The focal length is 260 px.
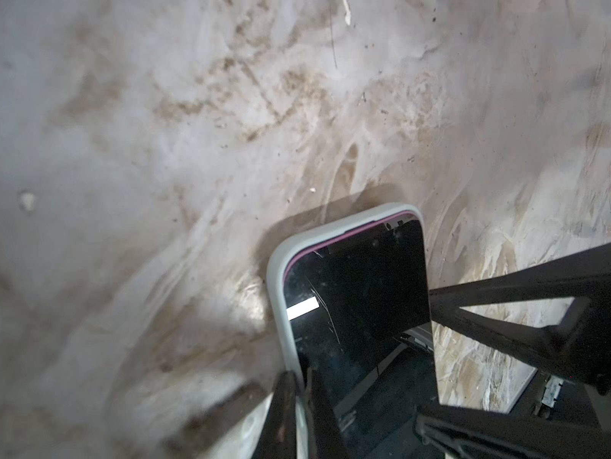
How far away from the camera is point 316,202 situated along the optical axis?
0.099 metres

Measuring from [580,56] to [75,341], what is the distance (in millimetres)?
376

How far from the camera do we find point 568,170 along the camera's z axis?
0.844ft

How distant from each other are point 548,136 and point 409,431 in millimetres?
239

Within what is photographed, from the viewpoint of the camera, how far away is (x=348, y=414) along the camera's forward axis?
10.4 centimetres

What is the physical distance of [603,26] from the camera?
25.2 centimetres

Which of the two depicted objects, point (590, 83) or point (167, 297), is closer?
point (167, 297)

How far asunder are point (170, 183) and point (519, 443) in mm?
120

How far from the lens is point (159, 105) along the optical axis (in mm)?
69

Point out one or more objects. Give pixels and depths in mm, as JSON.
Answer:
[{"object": "phone case", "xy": [278, 278], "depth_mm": 84}]

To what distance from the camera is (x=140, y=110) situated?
0.218 ft

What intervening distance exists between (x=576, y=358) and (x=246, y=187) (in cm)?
15.7

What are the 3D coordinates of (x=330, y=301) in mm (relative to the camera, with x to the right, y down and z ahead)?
(9, 25, 94)

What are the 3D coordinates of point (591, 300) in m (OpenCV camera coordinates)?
(0.112, 0.026, 0.101)

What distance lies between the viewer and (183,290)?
0.250 feet

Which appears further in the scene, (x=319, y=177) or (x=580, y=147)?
(x=580, y=147)

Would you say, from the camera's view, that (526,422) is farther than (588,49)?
No

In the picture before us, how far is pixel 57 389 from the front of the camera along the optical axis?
0.062m
